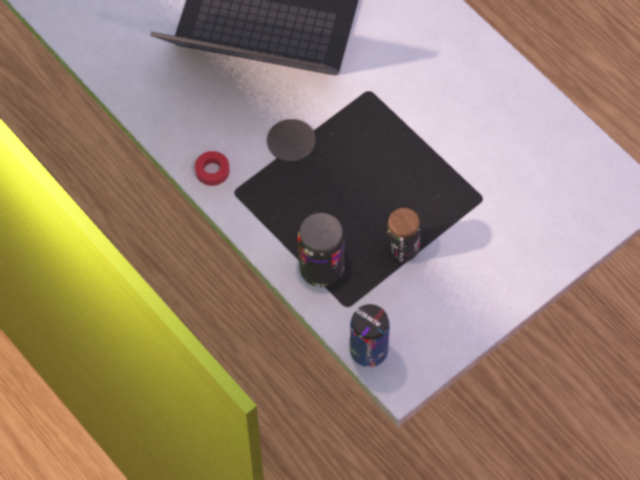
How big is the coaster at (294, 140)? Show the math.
Real size ≈ 9.1 cm
Opposite edges: (267, 140), (315, 140)
Size in the image = 315 - 267 = 48 px
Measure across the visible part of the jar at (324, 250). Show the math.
Real size ≈ 7.9 cm
Opposite edges: (298, 250), (343, 250)
Size in the image = 343 - 298 = 45 px
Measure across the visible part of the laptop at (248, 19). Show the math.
Real size ≈ 33.0 cm
Opposite edges: (184, 7), (348, 38)
Size in the image = sqrt((348 - 184)^2 + (38 - 7)^2) = 167 px
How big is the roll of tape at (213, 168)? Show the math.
Real size ≈ 6.4 cm
Opposite edges: (195, 168), (229, 168)
Size in the image = 229 - 195 = 34 px
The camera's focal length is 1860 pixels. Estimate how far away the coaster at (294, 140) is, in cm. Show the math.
Distance from the camera = focal length * real size / size in the image = 1860 * 9.1 / 48 = 352.6 cm
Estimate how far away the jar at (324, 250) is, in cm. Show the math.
Distance from the camera = focal length * real size / size in the image = 1860 * 7.9 / 45 = 326.5 cm
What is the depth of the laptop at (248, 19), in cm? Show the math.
Distance from the camera = focal length * real size / size in the image = 1860 * 33.0 / 167 = 367.5 cm
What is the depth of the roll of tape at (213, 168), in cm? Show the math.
Distance from the camera = focal length * real size / size in the image = 1860 * 6.4 / 34 = 350.1 cm
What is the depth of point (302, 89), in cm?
358.5
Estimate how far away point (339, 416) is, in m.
4.014
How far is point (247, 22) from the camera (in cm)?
364.3
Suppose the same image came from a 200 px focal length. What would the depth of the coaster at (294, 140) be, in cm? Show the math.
Distance from the camera = focal length * real size / size in the image = 200 * 9.1 / 48 = 37.9 cm
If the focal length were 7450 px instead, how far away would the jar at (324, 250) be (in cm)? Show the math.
Distance from the camera = focal length * real size / size in the image = 7450 * 7.9 / 45 = 1307.9 cm
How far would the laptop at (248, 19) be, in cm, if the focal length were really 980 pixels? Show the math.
Distance from the camera = focal length * real size / size in the image = 980 * 33.0 / 167 = 193.7 cm
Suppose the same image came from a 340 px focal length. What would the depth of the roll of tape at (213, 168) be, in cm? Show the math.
Distance from the camera = focal length * real size / size in the image = 340 * 6.4 / 34 = 64.0 cm
